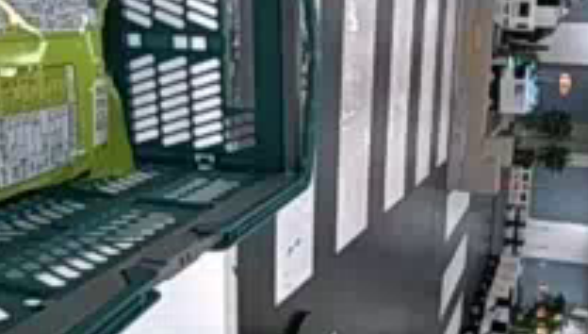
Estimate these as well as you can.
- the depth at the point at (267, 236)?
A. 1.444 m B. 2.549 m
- B
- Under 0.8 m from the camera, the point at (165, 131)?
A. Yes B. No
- A
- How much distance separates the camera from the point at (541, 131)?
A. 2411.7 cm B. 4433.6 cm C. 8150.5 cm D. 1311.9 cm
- D
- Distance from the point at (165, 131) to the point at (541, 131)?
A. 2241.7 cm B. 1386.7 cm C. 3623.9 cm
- B
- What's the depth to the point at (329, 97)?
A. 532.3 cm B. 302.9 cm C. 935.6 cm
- B
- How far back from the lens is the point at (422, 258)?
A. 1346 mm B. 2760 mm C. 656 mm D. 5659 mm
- D
